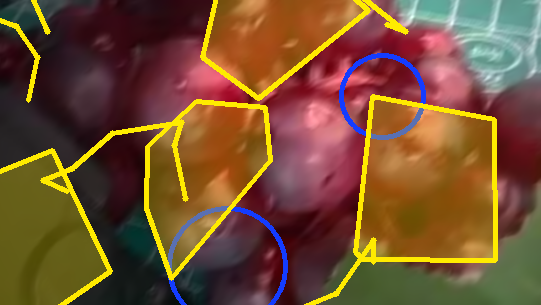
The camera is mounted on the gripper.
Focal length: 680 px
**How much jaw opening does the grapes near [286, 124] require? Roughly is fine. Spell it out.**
two centimetres

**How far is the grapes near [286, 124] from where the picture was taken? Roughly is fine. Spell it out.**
eleven centimetres

